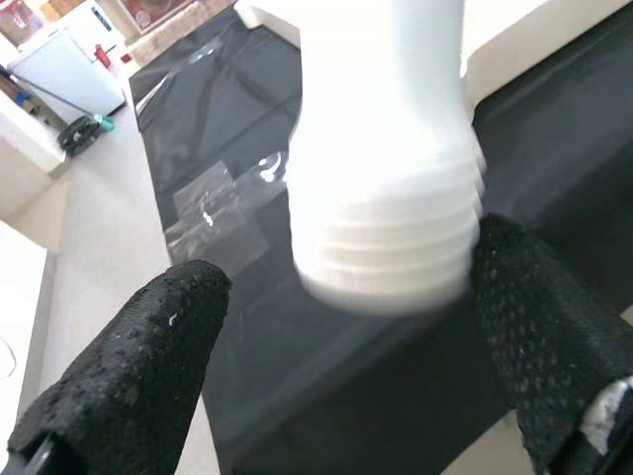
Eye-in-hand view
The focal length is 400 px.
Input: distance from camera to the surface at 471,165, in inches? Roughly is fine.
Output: It's about 3 in away.
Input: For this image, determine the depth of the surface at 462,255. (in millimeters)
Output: Estimated at 83 mm.
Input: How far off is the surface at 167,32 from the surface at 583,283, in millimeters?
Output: Best guess: 1241 mm.
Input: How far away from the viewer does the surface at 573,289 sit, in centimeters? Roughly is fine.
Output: I'd estimate 7 cm.
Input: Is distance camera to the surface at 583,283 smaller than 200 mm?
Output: yes
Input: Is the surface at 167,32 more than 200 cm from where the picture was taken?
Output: no
